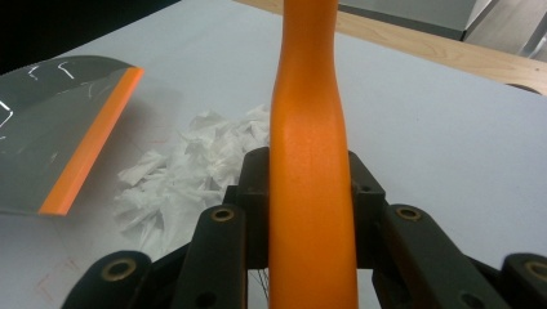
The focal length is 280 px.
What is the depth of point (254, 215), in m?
0.078
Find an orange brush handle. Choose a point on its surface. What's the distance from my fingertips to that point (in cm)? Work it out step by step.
Where the fingertips would meet: at (295, 170), depth ~ 11.2 cm
Orange brush handle: at (312, 236), depth ~ 7.2 cm
Ahead = object depth - fingertip depth = 7.2 - 11.2 = -4.0 cm
Right of the fingertips ~ 0.1 cm
Down from the fingertips ~ 1.5 cm
Distance = sqrt(ahead**2 + right**2 + down**2) = sqrt((-4.0)**2 + 0.1**2 + 1.5**2) = 4.3 cm
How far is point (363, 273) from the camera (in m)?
0.185
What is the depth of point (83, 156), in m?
0.213
